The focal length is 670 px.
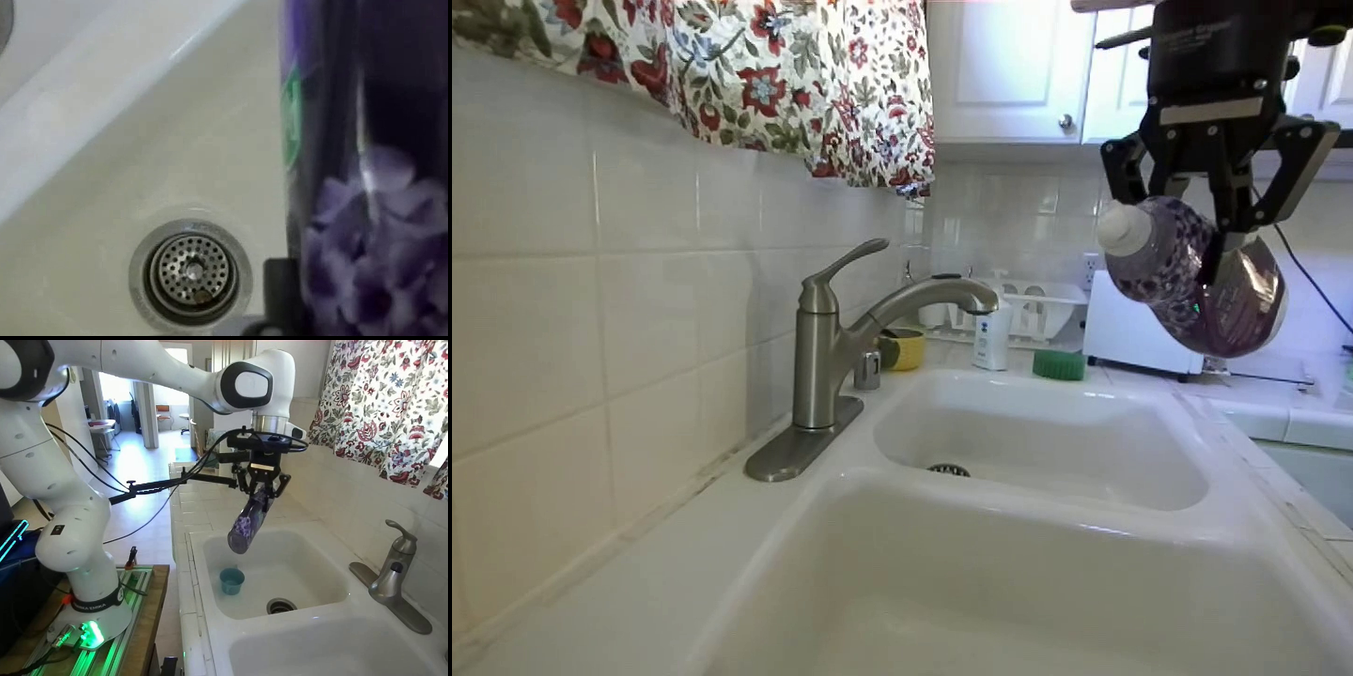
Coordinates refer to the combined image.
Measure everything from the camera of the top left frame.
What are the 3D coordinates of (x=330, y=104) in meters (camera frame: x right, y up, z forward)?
(0.021, 0.012, 0.130)

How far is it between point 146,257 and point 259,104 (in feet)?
0.571

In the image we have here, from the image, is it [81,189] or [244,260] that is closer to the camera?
[81,189]

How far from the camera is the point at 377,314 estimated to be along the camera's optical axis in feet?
0.408

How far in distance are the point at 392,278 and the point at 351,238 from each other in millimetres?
10

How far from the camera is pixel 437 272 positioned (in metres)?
0.124

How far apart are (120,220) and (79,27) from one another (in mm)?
172

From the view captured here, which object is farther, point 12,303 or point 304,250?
point 12,303

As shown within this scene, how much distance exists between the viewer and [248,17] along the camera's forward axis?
0.461 m

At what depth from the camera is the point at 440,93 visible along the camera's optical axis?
12.5cm

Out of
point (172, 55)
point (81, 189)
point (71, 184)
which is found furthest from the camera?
point (81, 189)

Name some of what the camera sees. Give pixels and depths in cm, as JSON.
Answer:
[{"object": "soap", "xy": [381, 106], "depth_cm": 12.5}]

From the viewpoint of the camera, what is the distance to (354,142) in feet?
0.412

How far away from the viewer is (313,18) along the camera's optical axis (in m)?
0.134

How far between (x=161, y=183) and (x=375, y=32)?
1.607ft

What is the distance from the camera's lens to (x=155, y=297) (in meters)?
0.620

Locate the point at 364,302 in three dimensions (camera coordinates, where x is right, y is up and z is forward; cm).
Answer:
(2.7, -2.5, 12.5)

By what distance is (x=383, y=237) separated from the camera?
123 millimetres
